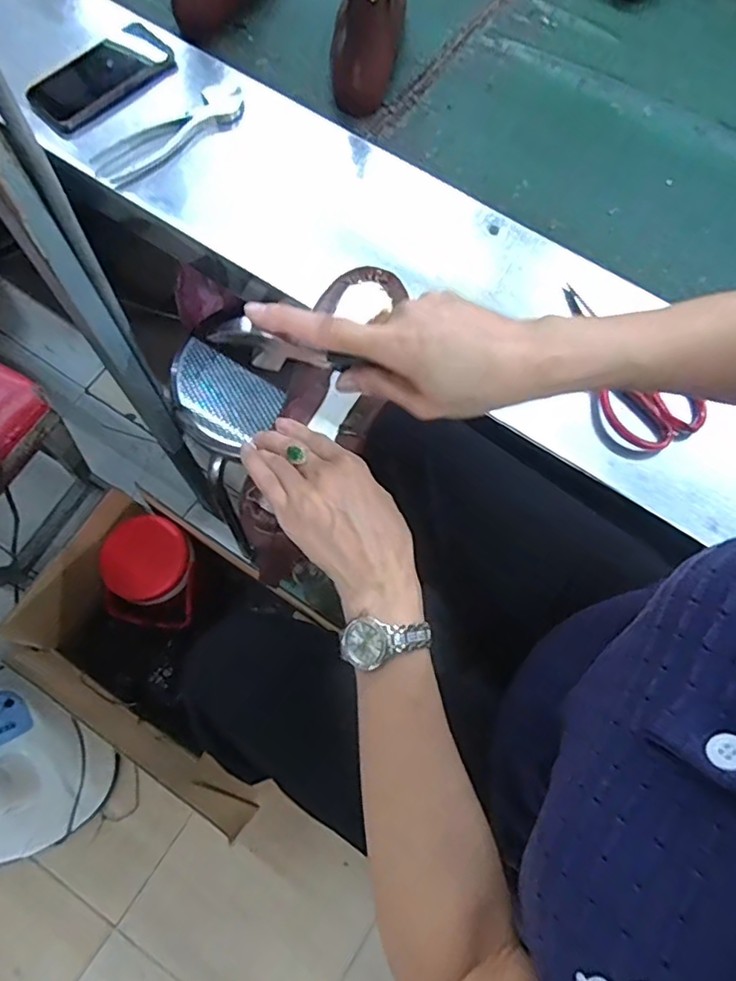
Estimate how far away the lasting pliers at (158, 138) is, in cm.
66.3
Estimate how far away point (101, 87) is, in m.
0.69
